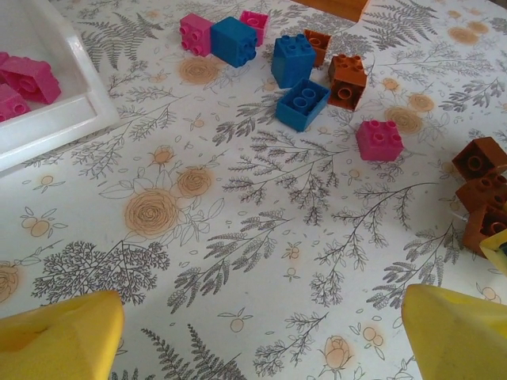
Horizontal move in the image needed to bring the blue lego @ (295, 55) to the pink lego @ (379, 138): right.
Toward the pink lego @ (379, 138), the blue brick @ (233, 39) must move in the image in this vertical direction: down.
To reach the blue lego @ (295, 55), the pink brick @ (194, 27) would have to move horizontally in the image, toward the right.
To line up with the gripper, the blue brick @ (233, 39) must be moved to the right in this image.
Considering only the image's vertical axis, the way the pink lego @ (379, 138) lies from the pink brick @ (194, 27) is down.
